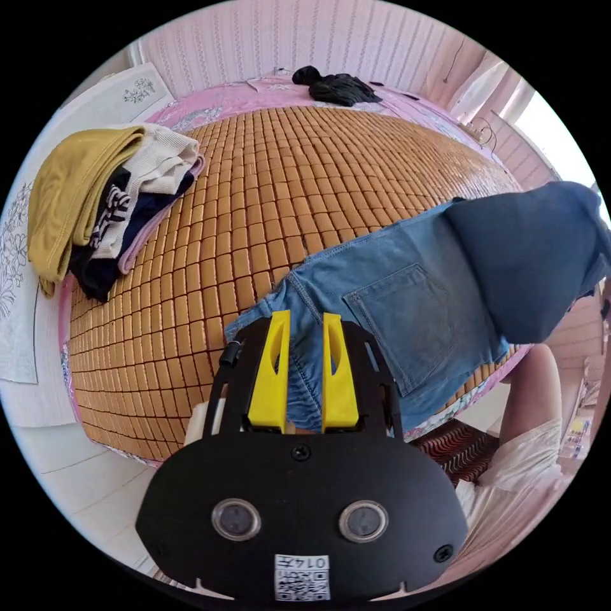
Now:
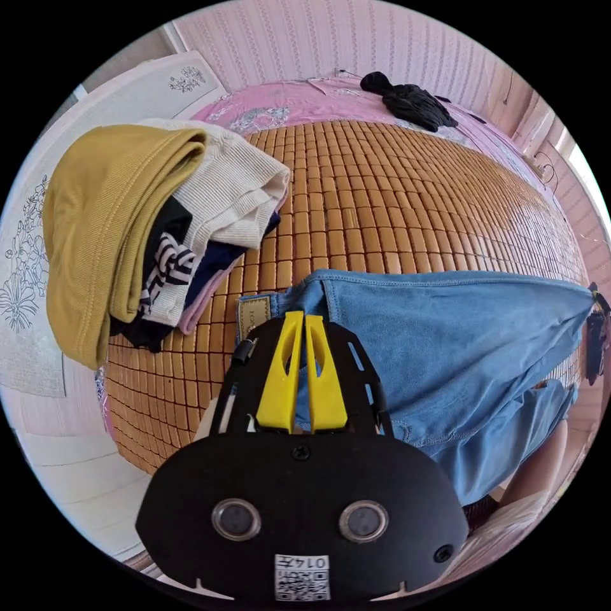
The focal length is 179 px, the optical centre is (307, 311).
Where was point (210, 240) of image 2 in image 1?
[141, 190]
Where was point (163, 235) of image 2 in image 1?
[112, 185]
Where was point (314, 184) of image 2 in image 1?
[227, 154]
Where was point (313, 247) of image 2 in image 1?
[220, 193]
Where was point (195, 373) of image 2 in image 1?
[130, 309]
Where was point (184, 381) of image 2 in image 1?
[122, 320]
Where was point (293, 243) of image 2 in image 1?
[206, 194]
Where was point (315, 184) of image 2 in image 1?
[228, 155]
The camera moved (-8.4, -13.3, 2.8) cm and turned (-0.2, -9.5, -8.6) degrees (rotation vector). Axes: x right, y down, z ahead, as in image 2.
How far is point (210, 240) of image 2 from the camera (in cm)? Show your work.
In image 1: (141, 190)
Lens distortion: too large to triangulate
Depth ≈ 16.6 cm
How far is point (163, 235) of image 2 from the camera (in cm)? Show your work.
In image 1: (112, 185)
Lens distortion: too large to triangulate
Depth ≈ 11.4 cm
